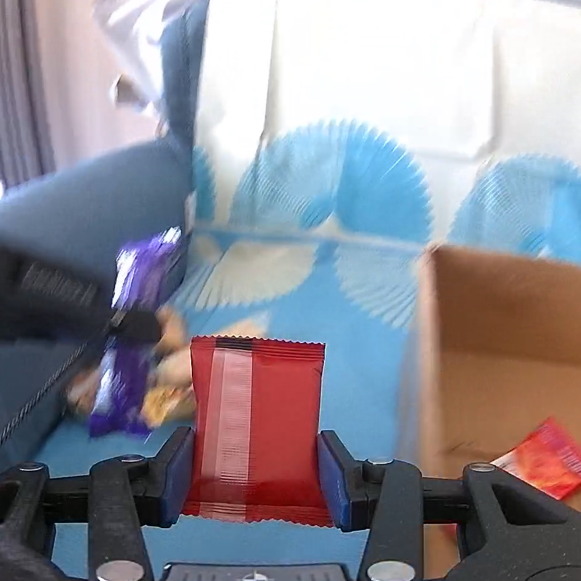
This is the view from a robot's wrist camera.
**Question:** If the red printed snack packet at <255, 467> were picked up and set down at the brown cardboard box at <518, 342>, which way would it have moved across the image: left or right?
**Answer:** right

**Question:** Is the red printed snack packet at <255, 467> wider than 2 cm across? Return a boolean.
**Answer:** True

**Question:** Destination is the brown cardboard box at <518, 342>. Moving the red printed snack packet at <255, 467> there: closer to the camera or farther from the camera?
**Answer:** farther

